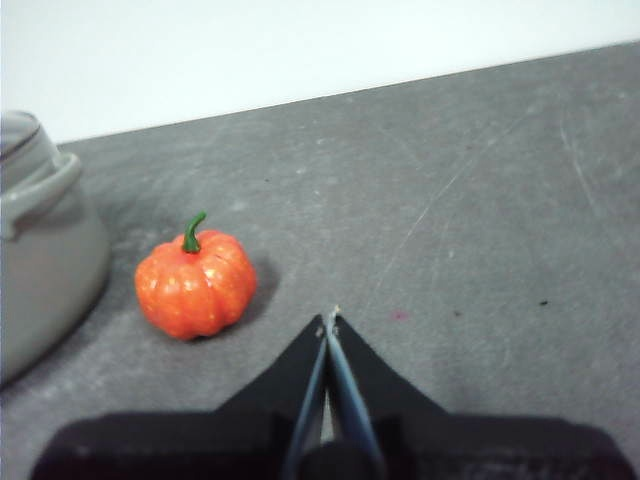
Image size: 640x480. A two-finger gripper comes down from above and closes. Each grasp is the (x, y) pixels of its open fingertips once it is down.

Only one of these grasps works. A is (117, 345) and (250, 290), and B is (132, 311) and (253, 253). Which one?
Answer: B

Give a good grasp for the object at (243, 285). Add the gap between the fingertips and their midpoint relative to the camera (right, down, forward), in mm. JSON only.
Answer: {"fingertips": [[132, 311], [255, 255]], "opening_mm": 90, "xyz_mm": [-92, 31, 317]}

